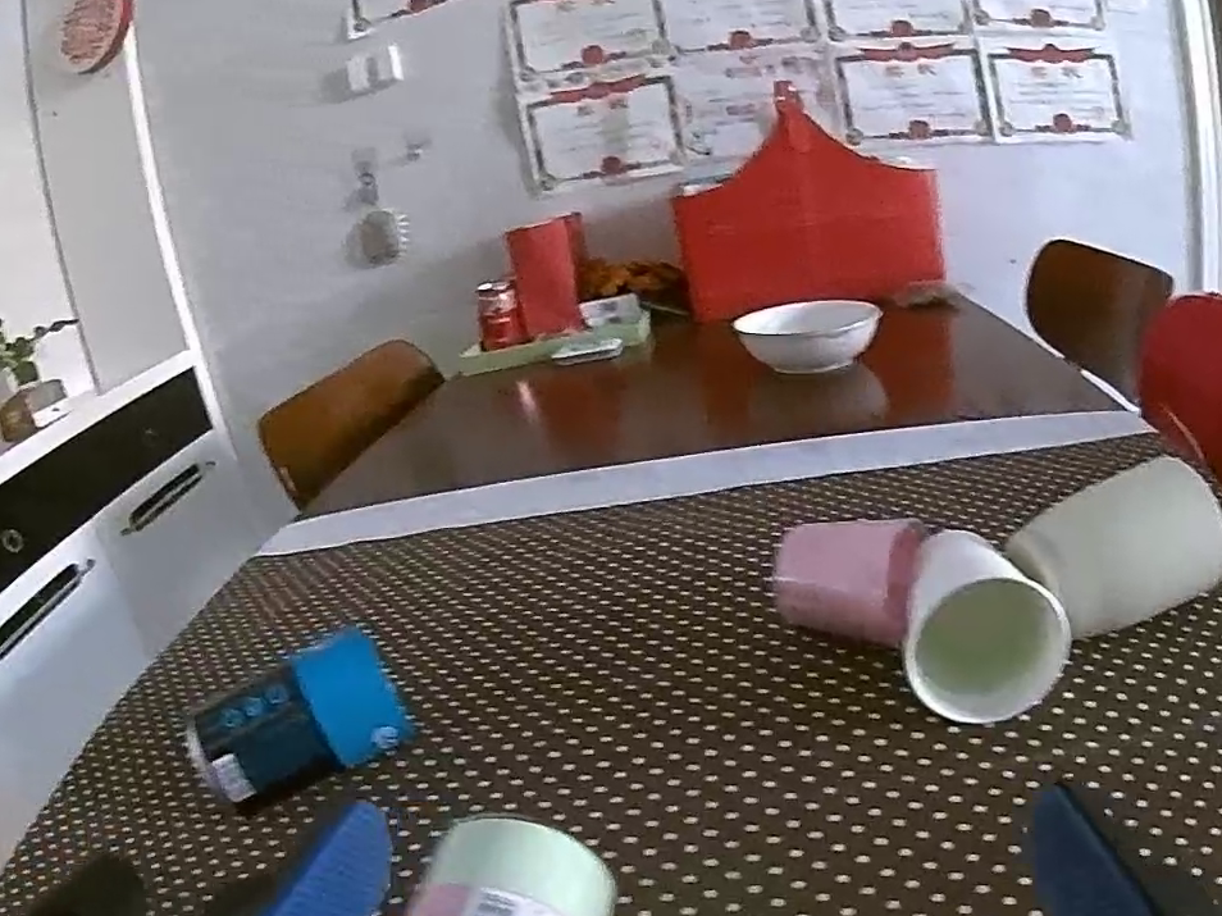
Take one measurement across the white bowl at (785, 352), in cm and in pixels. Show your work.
Actual size ≈ 15.1 cm
Edge pixels: (744, 343), (875, 331)
Apparent size = √((875 − 744)² + (343 − 331)²) = 132 px
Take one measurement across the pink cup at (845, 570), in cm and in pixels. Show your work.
Actual size ≈ 5.9 cm
Edge pixels: (834, 634), (855, 522)
Apparent size = √((855 − 834)² + (634 − 522)²) = 114 px
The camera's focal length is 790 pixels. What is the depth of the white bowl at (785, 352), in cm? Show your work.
Depth = focal length × actual size ÷ apparent size = 790 × 15.1 ÷ 132 = 90.4 cm
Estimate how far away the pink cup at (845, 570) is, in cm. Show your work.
Depth = focal length × actual size ÷ apparent size = 790 × 5.9 ÷ 114 = 40.9 cm
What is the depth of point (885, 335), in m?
0.99
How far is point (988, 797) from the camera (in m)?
0.31
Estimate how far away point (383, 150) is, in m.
1.27
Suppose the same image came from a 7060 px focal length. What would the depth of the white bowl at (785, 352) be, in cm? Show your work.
Depth = focal length × actual size ÷ apparent size = 7060 × 15.1 ÷ 132 = 807.6 cm
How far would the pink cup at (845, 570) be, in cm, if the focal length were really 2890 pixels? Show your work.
Depth = focal length × actual size ÷ apparent size = 2890 × 5.9 ÷ 114 = 149.6 cm
